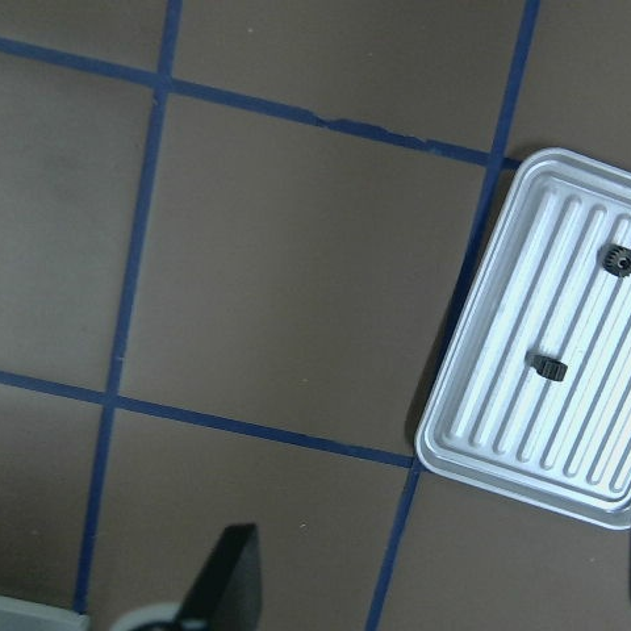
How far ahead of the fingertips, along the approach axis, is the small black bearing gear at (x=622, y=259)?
about 29.5 cm
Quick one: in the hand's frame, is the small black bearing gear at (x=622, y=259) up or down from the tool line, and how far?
up by 6.6 cm
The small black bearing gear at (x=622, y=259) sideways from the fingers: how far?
right by 15.2 cm
